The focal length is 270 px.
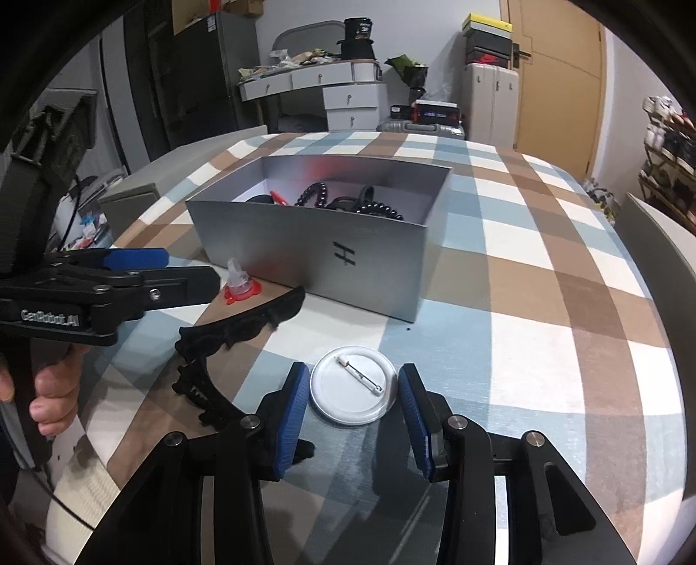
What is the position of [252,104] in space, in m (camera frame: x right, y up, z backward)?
(-0.776, 1.487, -1.509)

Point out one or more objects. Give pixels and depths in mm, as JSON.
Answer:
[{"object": "round white pin badge", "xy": [353, 384], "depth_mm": 124}, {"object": "checked cloth", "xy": [521, 270], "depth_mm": 181}]

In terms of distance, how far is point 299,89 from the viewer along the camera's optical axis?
1271 mm

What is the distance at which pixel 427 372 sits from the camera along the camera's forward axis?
13.2 cm

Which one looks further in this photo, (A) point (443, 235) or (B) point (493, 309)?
(A) point (443, 235)

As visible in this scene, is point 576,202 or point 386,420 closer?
point 386,420

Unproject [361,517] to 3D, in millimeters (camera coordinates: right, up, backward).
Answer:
(3, -90, -85)

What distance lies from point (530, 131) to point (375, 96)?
4.057ft

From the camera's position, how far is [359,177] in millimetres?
204

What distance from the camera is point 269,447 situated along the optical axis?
6.9cm

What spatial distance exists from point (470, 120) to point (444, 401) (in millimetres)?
1640

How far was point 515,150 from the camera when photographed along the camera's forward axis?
5.158 feet

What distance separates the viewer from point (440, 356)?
138 mm

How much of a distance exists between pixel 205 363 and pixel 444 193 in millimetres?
175

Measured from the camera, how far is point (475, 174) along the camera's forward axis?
1.062 ft

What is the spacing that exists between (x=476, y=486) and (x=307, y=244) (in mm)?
135

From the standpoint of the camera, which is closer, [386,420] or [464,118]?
[386,420]

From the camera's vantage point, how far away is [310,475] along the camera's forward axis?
9.9cm
